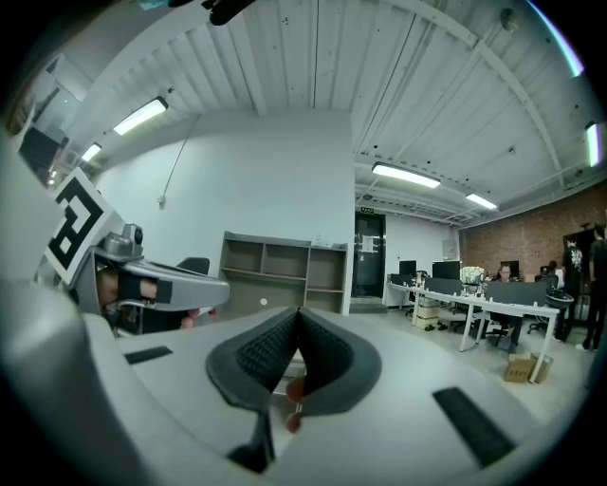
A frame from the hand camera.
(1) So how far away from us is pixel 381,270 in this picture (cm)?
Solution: 353.2 cm
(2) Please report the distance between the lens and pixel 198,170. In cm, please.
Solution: 115.9 cm
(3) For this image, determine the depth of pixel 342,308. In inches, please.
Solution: 34.1 in
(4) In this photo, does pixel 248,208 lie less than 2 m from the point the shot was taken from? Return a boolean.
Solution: True
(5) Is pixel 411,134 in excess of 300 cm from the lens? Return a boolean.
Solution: False
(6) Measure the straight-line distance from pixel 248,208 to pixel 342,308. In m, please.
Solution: 1.026 m
